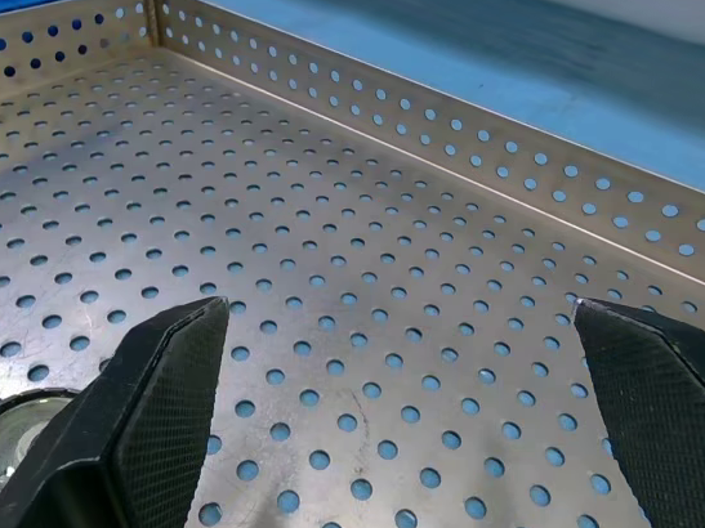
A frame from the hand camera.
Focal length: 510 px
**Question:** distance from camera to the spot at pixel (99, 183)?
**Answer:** Around 0.230 metres.

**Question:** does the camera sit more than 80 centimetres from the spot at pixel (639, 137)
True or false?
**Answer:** False.

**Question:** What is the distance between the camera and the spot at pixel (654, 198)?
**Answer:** Around 0.233 metres.

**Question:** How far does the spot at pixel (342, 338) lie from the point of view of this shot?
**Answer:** Around 0.185 metres.

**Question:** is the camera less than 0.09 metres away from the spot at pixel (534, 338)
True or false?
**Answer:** False.

